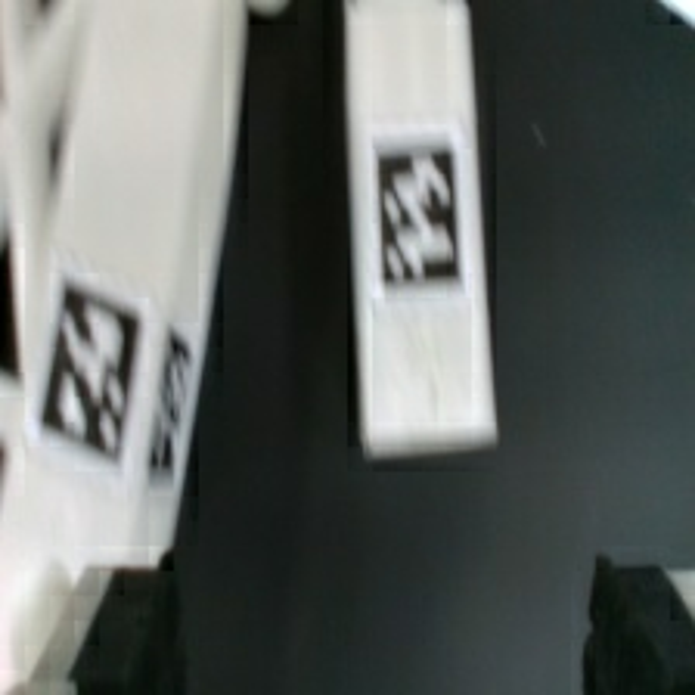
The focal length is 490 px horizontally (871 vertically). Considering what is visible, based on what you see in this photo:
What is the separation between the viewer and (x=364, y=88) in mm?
124

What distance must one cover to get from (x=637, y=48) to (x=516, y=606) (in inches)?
4.25

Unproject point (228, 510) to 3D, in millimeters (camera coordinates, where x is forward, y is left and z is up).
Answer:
(141, 36, -27)

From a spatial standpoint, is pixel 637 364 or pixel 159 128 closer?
pixel 159 128

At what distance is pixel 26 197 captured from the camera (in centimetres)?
12.6

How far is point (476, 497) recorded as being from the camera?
0.144m

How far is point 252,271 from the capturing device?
14.8 centimetres

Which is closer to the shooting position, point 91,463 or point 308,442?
point 91,463

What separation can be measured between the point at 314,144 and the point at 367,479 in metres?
0.060

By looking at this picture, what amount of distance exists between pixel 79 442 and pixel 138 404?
0.014 m

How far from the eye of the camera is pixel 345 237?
0.150 meters

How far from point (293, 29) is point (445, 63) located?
2.12 inches

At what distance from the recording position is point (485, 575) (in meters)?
0.143

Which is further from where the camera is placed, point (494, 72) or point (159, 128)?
point (494, 72)

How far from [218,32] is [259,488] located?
7.1 cm

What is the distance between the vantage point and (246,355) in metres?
0.145

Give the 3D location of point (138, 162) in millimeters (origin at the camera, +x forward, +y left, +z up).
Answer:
(119, 52, 24)

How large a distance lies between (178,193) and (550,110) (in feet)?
0.372

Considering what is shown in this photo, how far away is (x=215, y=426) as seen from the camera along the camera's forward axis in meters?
0.143

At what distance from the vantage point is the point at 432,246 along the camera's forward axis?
4.74 inches

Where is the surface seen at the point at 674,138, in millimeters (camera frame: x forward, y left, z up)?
(157, -103, 37)
